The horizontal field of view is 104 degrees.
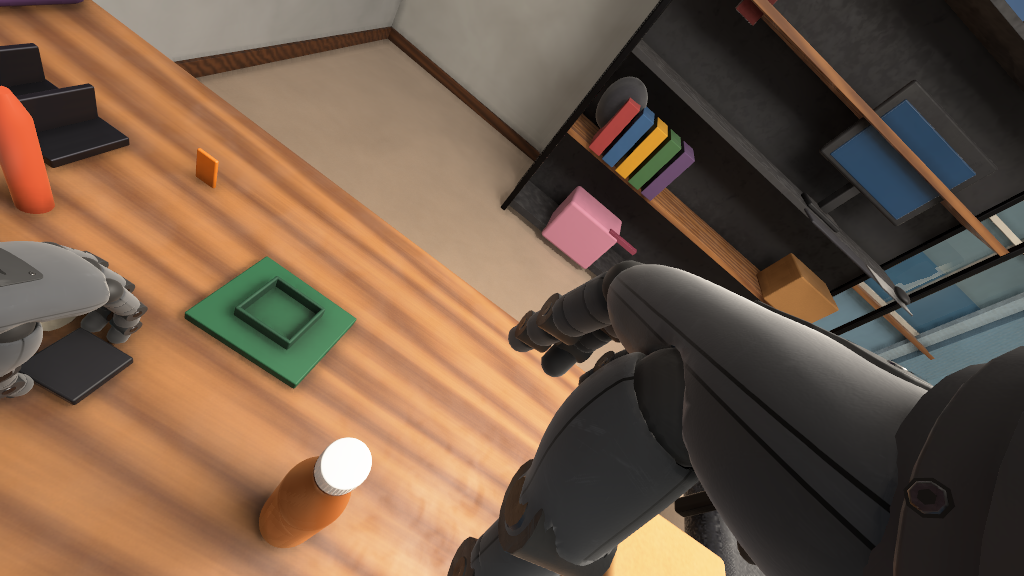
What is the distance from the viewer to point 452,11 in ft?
8.639

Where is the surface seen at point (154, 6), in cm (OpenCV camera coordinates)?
(-122.5, -96.4, 137.2)

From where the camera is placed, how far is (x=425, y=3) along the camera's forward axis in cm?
265.3

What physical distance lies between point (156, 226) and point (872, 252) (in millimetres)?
3038

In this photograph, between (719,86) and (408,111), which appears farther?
(408,111)

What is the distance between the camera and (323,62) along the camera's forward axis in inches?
88.67

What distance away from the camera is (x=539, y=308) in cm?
210.1

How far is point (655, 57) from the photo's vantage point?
6.212ft

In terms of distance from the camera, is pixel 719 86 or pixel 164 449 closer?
pixel 164 449

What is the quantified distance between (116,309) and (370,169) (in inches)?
70.67

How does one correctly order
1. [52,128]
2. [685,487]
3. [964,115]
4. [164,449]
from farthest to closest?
[964,115] > [52,128] > [164,449] > [685,487]

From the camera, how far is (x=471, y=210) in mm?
2250

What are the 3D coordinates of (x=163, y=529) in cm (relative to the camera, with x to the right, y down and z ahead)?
(-27.8, 19.3, 32.0)

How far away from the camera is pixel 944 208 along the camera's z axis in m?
2.040

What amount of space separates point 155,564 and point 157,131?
1.613 ft

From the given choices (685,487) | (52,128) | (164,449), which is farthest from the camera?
(52,128)

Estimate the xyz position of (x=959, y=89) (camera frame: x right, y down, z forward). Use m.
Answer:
(1.975, -0.876, 1.768)

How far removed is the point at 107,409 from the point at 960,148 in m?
2.691

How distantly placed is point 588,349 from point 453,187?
2193 millimetres

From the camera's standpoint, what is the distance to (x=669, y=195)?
7.660ft

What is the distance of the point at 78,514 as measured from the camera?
30.0cm

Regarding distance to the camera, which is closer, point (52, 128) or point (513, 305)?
point (52, 128)

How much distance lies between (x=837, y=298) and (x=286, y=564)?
3717 millimetres
